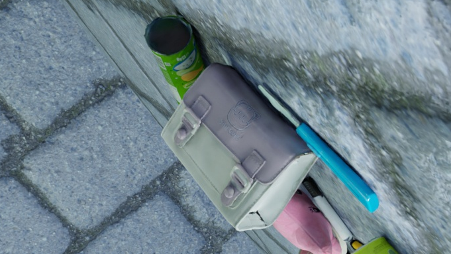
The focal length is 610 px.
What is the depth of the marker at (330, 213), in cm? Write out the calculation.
Opposite edges: (305, 178), (349, 241)
Real size across the view: about 12.3 cm
Size in the image = sqrt((349 - 305)^2 + (241 - 178)^2) = 77 px
Depth = focal length * real size / size in the image = 610 * 12.3 / 77 = 97.4 cm
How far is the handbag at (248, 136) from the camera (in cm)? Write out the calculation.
Opposite edges: (183, 97), (288, 203)
Real size across the view: about 20.4 cm
Size in the image = sqrt((288 - 183)^2 + (203 - 97)^2) = 149 px
Depth = focal length * real size / size in the image = 610 * 20.4 / 149 = 83.5 cm
